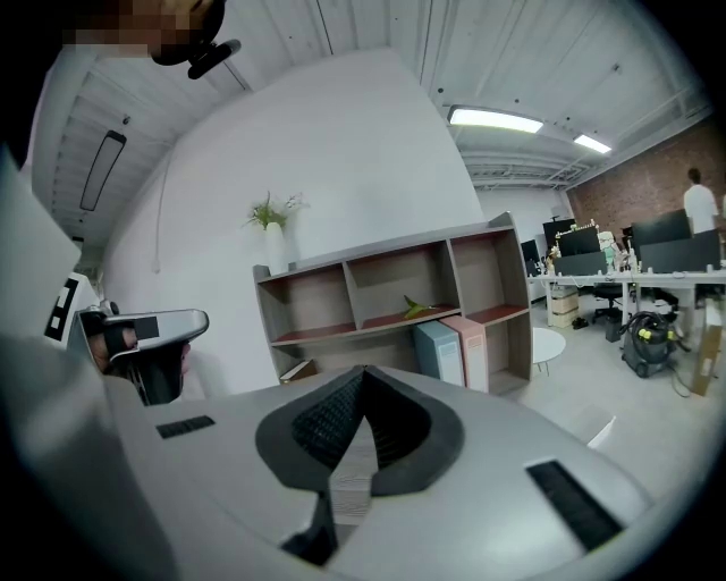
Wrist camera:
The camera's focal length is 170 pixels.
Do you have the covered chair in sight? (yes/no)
no
